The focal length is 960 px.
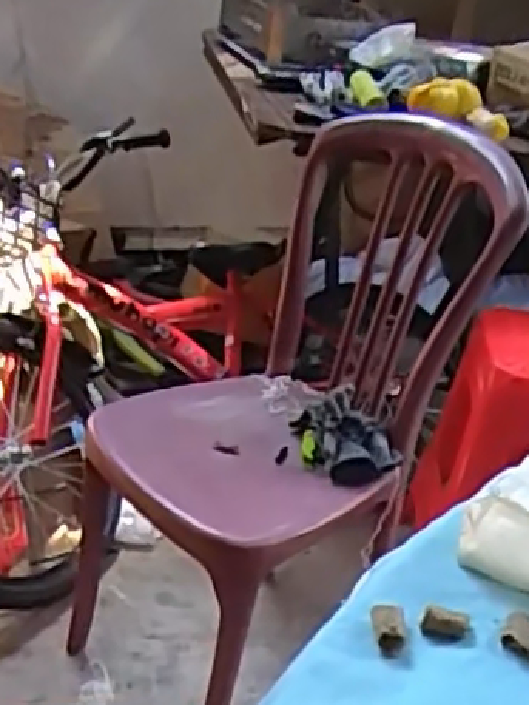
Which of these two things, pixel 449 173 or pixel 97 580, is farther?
pixel 97 580

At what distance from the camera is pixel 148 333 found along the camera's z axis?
6.726ft

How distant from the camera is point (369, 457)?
4.398ft

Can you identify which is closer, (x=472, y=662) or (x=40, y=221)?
(x=472, y=662)

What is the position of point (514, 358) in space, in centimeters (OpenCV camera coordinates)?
(43.0, 1.1, 164.1)

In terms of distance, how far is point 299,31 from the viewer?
2227 millimetres

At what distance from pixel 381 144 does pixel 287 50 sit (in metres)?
0.870

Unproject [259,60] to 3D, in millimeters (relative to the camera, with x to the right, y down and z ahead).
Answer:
(-8, -632, 2142)

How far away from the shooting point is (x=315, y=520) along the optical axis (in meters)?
1.262

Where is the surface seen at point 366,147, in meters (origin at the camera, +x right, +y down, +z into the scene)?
(0.163, -0.325, 1.550)

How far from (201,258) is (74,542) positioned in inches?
28.26

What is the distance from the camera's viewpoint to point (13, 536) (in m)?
1.806

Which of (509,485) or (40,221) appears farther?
(40,221)

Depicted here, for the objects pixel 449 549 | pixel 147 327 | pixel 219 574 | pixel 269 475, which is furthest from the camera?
pixel 147 327

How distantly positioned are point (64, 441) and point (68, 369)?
14.5 cm

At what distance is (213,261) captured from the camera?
224.6cm

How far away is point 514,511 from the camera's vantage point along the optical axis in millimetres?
524

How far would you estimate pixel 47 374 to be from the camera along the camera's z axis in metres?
1.938

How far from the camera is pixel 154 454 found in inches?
55.72

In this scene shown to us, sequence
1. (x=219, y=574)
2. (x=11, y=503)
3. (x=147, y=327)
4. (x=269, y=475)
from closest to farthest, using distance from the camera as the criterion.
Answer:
(x=219, y=574), (x=269, y=475), (x=11, y=503), (x=147, y=327)

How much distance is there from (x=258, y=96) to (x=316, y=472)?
997 mm

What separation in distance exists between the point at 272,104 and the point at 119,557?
0.979 m

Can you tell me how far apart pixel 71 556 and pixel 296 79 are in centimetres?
106.0
